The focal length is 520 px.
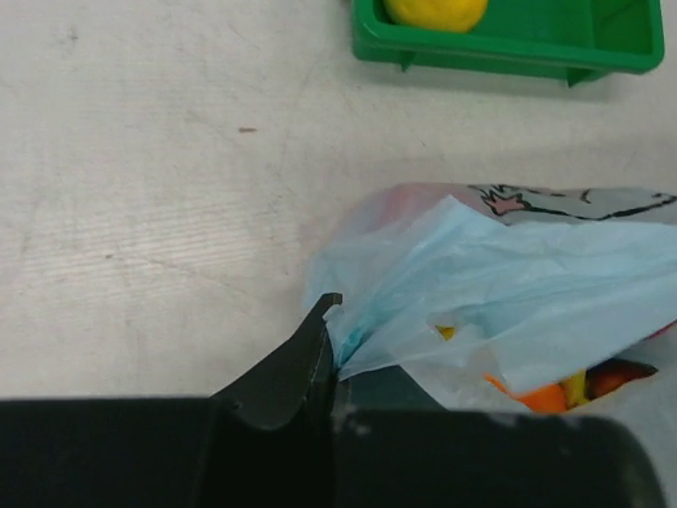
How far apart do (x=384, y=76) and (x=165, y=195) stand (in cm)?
18.3

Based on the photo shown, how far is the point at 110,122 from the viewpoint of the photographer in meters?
0.338

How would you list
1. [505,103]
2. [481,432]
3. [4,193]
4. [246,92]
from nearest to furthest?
[481,432] → [4,193] → [246,92] → [505,103]

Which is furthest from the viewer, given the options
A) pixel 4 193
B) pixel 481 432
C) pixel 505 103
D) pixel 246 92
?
pixel 505 103

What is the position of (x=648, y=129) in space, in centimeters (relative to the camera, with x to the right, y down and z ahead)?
(27.8, -11.1, 44.4)

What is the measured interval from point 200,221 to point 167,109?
79mm

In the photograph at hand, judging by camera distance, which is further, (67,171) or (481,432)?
(67,171)

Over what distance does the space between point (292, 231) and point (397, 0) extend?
0.177 m

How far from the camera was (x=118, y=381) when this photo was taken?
0.324m

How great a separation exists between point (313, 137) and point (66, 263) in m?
0.181

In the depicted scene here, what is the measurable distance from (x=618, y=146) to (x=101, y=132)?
40.9cm

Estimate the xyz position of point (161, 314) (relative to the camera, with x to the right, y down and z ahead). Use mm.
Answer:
(-113, 38, 334)

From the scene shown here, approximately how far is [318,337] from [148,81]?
29.8 centimetres

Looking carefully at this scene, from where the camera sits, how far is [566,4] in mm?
432

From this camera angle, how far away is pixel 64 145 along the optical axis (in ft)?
1.082

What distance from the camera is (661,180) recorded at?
0.442 metres

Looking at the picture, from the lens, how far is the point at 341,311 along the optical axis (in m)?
0.130

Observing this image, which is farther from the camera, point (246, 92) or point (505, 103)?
point (505, 103)

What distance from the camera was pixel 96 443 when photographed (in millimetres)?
32

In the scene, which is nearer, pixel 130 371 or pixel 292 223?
pixel 130 371

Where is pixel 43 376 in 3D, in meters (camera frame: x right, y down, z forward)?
(-0.177, 0.074, 0.315)

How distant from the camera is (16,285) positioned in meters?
0.316

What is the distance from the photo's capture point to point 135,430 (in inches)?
1.28
